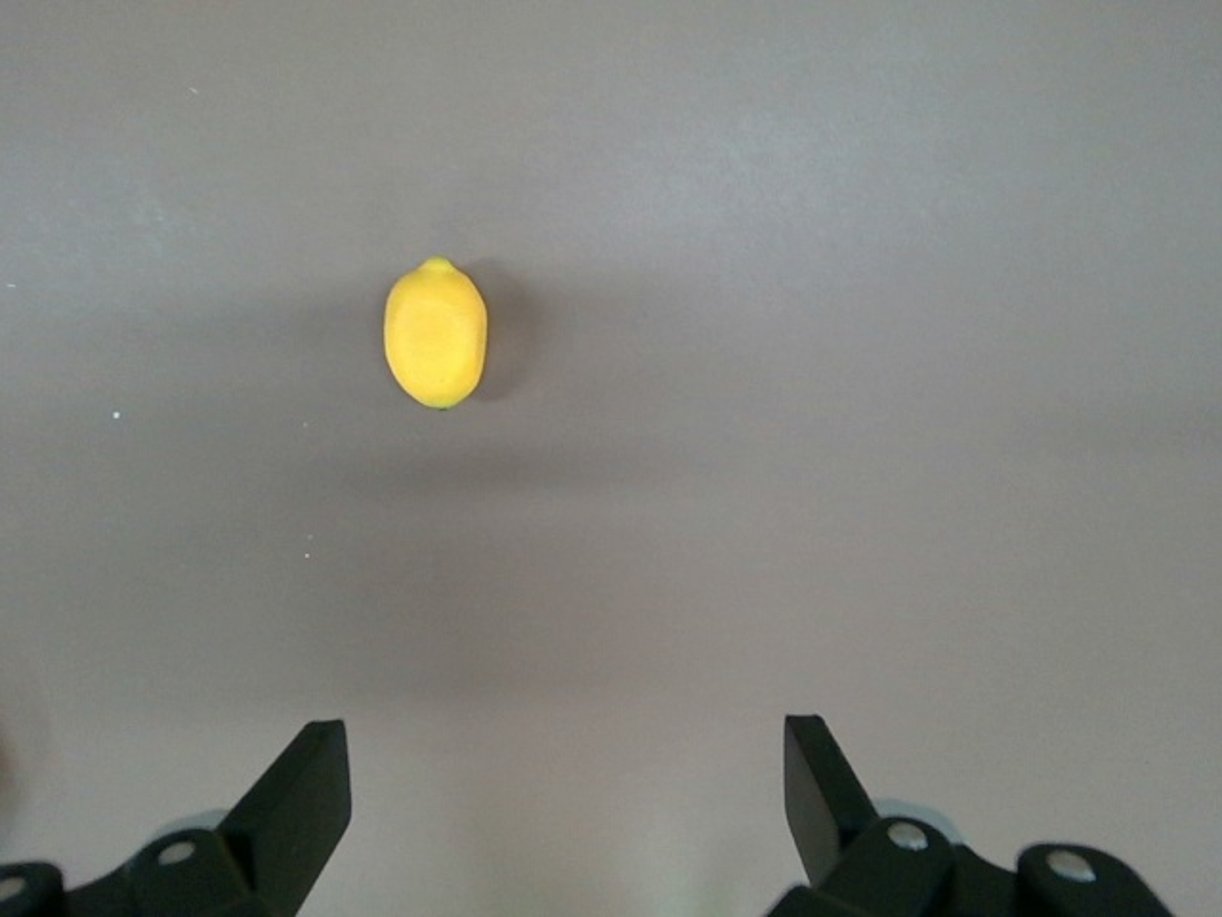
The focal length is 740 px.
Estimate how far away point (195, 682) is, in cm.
56.2
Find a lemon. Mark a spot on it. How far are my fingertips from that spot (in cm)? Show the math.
Where the fingertips would meet: at (567, 730), depth ≈ 16.4 cm
Lemon: at (434, 304), depth ≈ 42.5 cm
Ahead = object depth − fingertip depth = 42.5 − 16.4 = 26.1 cm
Right of the fingertips ≈ -9.4 cm
Down from the fingertips ≈ -15.0 cm
Straight-line distance = √(ahead² + right² + down²) = √(26.1² + (-9.4)² + (-15.0)²) = 31.5 cm
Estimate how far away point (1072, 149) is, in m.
0.444
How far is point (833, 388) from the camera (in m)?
0.489
